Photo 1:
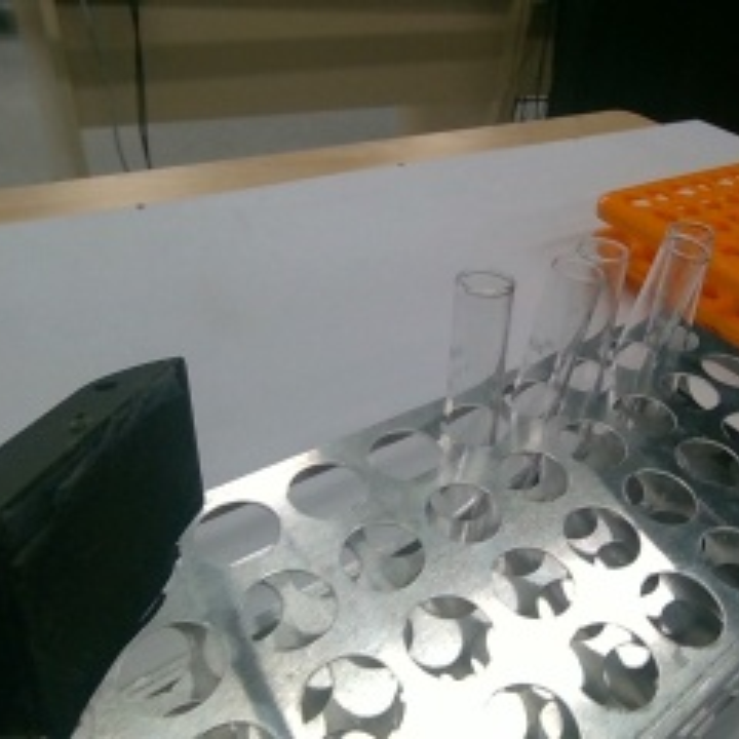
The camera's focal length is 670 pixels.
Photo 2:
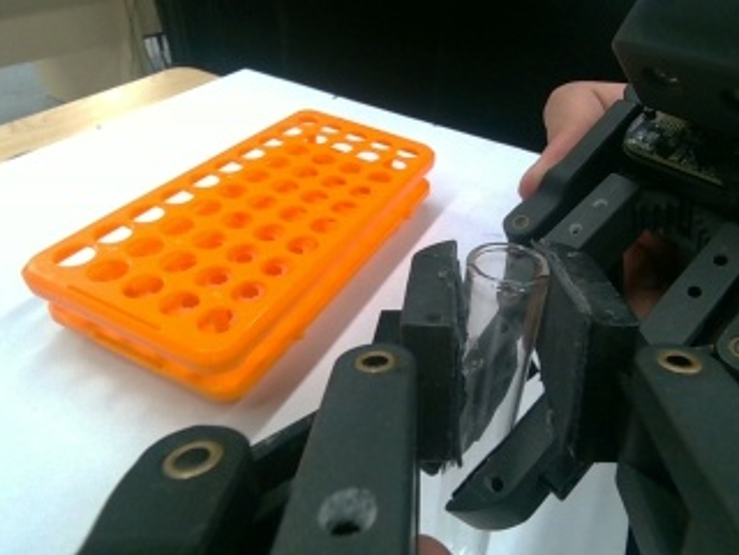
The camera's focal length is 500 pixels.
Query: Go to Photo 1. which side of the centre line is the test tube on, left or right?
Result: right
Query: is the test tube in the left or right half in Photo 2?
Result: right
